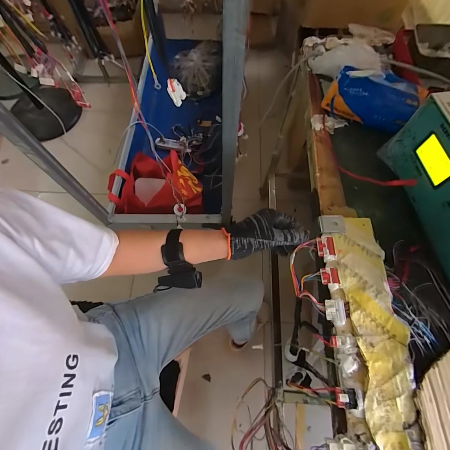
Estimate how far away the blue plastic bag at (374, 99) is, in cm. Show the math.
Edge pixels: (331, 83), (417, 109)
Physical size ~ 17.9 cm
Size in the image = sqrt((417 - 331)**2 + (109 - 83)**2) = 90 px
Focal length ~ 250 px
Distance = focal length * physical size / size in the image = 250 * 17.9 / 90 = 49.7 cm
